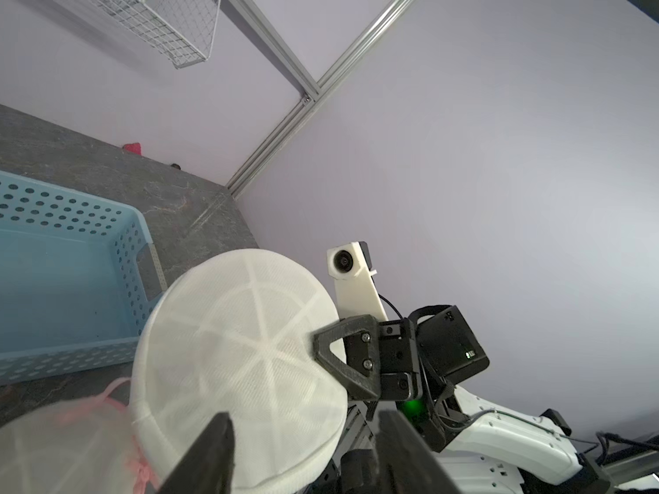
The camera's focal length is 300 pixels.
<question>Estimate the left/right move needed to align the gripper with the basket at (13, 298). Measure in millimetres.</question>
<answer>334 millimetres to the left</answer>
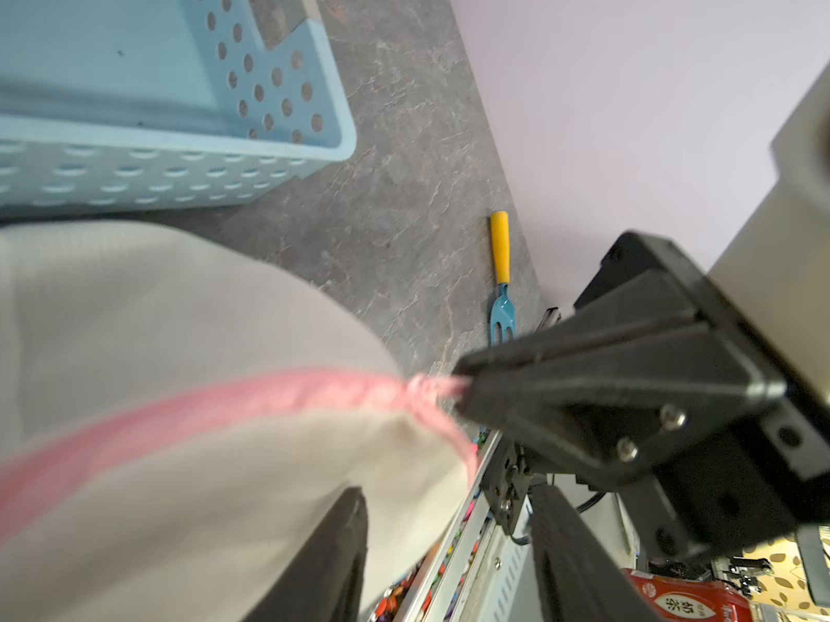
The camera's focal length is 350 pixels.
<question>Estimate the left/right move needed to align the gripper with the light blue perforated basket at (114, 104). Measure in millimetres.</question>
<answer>155 millimetres to the left</answer>
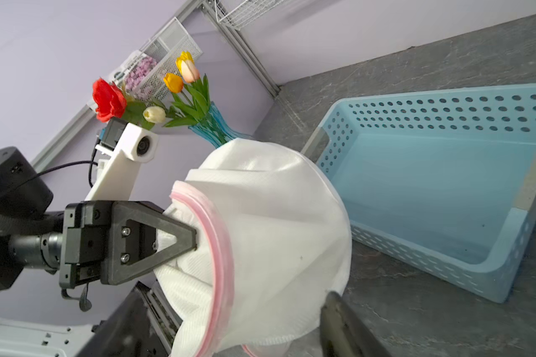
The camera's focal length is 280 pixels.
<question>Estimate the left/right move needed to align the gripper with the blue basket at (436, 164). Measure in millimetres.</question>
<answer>291 millimetres to the right</answer>
